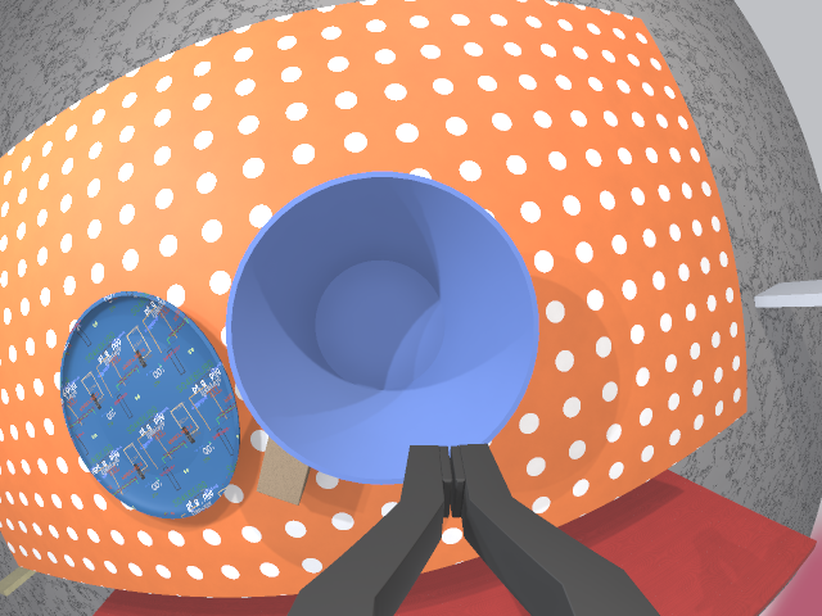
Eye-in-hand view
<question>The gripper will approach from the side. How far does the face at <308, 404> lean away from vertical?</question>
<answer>22°</answer>
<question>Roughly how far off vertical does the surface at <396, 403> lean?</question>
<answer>23°</answer>
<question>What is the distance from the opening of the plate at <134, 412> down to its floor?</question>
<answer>2.0 cm</answer>
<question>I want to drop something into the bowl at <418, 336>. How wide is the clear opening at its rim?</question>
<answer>22.3 cm</answer>
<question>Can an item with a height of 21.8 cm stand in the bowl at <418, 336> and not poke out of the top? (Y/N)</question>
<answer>N</answer>
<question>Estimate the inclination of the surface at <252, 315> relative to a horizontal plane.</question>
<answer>70°</answer>
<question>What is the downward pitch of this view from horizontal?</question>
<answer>84°</answer>
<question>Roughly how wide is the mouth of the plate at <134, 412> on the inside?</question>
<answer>26.4 cm</answer>
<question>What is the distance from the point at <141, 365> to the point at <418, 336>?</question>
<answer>32.2 cm</answer>
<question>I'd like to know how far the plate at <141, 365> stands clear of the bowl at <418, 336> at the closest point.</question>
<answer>8.2 cm</answer>
